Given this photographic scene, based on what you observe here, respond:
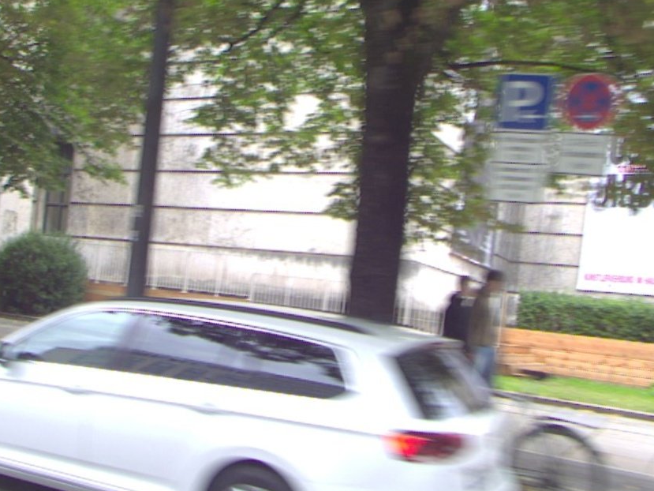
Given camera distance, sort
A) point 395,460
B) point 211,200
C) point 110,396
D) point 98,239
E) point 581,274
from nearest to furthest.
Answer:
1. point 395,460
2. point 110,396
3. point 211,200
4. point 98,239
5. point 581,274

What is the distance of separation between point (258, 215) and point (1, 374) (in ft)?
58.6

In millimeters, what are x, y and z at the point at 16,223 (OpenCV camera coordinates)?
(-8672, -618, 21192)

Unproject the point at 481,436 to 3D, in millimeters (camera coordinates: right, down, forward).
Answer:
(817, 981, 4183)

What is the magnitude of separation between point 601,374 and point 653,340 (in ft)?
10.6

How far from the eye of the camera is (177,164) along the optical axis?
2430 centimetres

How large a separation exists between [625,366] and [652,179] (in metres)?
12.9

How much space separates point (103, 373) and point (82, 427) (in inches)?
13.6

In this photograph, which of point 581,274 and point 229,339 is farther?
point 581,274

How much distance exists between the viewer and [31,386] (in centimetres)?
488

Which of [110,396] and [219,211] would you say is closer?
[110,396]

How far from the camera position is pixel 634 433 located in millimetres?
11401

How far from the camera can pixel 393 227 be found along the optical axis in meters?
6.78

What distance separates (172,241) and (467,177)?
544 inches

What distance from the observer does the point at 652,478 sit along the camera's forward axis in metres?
7.92

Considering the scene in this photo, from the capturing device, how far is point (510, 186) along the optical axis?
609 centimetres

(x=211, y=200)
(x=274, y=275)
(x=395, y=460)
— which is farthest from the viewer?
(x=211, y=200)

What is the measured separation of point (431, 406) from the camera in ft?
13.0

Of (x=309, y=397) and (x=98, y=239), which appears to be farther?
(x=98, y=239)

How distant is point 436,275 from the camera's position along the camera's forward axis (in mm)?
21633

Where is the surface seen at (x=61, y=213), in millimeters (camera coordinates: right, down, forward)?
(-9318, -1088, 26672)

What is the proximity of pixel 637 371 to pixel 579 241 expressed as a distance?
9.55 meters

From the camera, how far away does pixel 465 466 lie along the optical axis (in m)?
4.03
